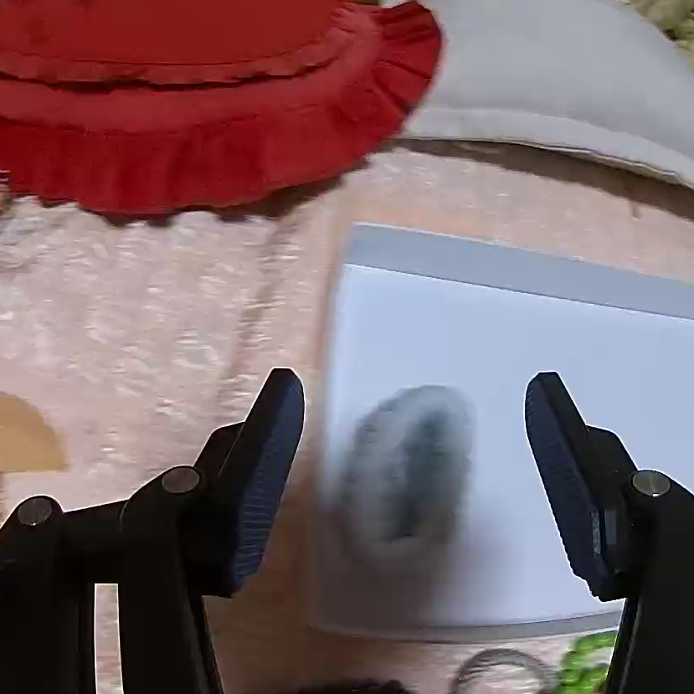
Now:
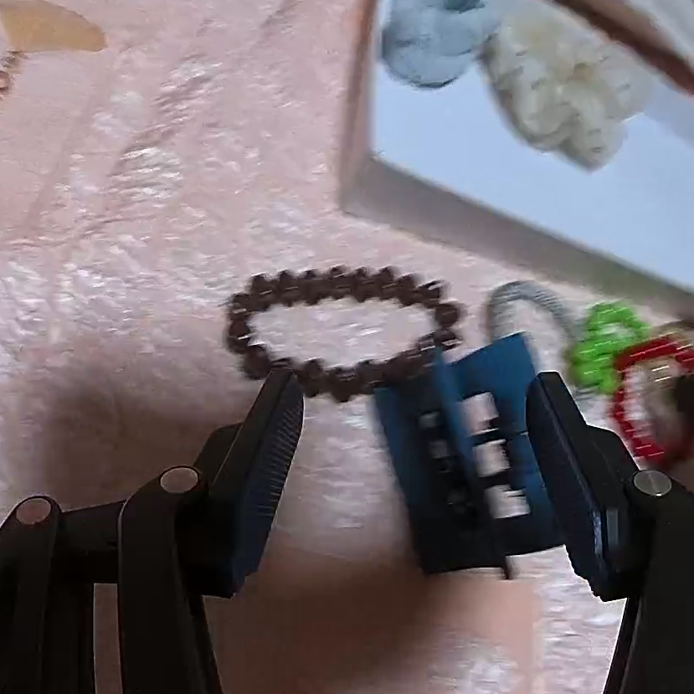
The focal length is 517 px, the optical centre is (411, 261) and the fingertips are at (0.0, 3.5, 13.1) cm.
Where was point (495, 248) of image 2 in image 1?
[465, 635]
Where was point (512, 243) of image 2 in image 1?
[483, 631]
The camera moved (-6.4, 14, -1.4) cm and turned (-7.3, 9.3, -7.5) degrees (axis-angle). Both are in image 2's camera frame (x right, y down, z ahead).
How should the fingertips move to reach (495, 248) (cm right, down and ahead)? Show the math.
Match in image 1: (465, 635)
Lens distortion: too large to triangulate
Depth ≈ 21.0 cm
Right of the camera = (x - centre x) * depth / focal length = (495 - 411) * 21.0 / 517 = 3.4 cm
Down from the camera = (y - centre y) * depth / focal length = (248 - 261) * 21.0 / 517 = -0.5 cm
Offset = (right, down, depth) - fingertips = (3.4, -0.5, 21.0) - (0.0, 3.5, 13.1) = (3.4, -4.0, 7.9) cm
Between the fingers? no
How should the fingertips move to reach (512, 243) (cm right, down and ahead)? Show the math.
Match in image 1: (483, 631)
Lens distortion: too large to triangulate
Depth ≈ 20.7 cm
Right of the camera = (x - centre x) * depth / focal length = (512 - 411) * 20.7 / 517 = 4.0 cm
Down from the camera = (y - centre y) * depth / focal length = (243 - 261) * 20.7 / 517 = -0.7 cm
Offset = (right, down, depth) - fingertips = (4.0, -0.7, 20.7) - (0.0, 3.5, 13.1) = (4.0, -4.2, 7.6) cm
Between the fingers? no
